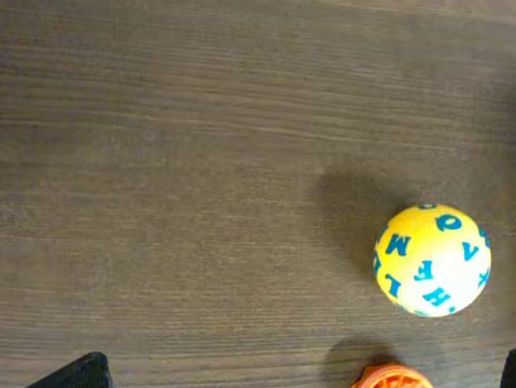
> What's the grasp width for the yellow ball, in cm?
6 cm.
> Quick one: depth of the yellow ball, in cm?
22 cm.
